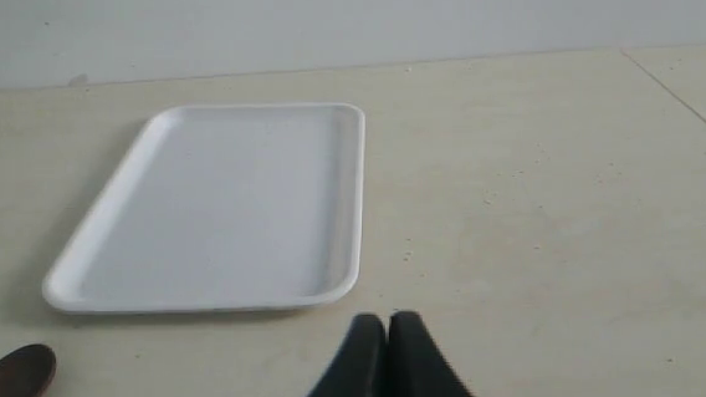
Query: Is the gripper going to be short of the white tray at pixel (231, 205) even after moving 0.4 m in the direction it points?
a. No b. Yes
Result: a
Query: How far ahead of your fingertips is the wooden spoon, counting only the way the gripper faces?
a. 0.168 m b. 0.340 m c. 0.083 m d. 0.687 m
Result: a
Query: pointing at the wooden spoon: required horizontal and vertical move
a. 0.187 m right, then 0.128 m down b. 0.187 m left, then 0.128 m up c. 0.187 m right, then 0.128 m up d. 0.187 m left, then 0.128 m down
Result: d
Query: What lateral offset do the fingertips have to make up to be aligned with the white tray?
a. 0.114 m right b. 0.114 m left
Result: b
